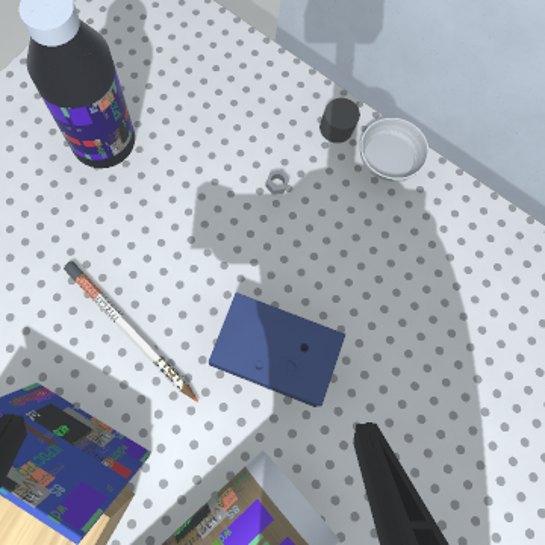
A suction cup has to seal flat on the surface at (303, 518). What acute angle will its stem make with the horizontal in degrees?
83 degrees.
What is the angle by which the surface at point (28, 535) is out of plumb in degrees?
90 degrees.
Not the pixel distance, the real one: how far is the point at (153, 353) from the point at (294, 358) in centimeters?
10.0cm.
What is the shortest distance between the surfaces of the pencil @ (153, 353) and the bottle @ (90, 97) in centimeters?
8.0cm.
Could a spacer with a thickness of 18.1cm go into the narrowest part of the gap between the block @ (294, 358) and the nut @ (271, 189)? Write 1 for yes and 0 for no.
0
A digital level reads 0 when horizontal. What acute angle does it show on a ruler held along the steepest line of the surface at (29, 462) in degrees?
74 degrees.
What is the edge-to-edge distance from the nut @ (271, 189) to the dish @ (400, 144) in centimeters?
5.8cm.
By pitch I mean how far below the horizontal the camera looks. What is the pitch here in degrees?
74 degrees.
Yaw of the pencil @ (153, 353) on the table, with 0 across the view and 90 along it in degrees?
44 degrees.
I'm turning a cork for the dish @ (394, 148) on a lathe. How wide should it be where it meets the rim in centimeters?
5.1cm.
